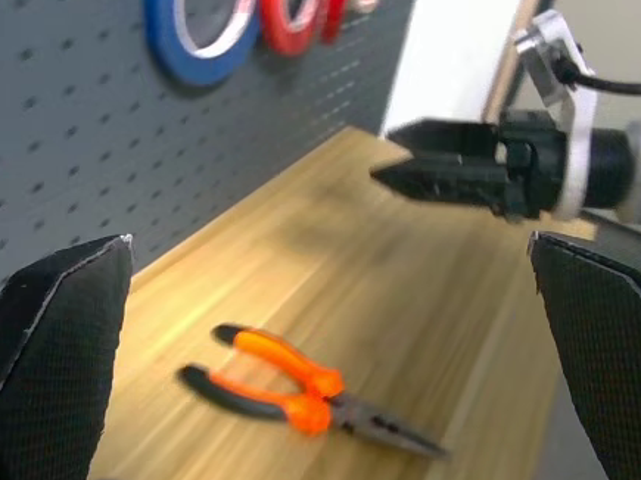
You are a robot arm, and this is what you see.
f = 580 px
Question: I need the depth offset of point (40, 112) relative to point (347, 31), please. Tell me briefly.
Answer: About -28.3 centimetres.

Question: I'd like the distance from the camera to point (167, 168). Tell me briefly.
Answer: Point (167, 168) sits about 39.1 centimetres away.

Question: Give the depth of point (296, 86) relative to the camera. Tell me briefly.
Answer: 51.2 centimetres.

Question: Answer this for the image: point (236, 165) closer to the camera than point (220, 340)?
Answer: no

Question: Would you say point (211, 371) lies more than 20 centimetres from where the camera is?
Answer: yes

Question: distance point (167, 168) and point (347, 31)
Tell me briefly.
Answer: Best guess: 26.0 centimetres.

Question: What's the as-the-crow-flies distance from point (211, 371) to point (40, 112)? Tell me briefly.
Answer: Around 18.2 centimetres.

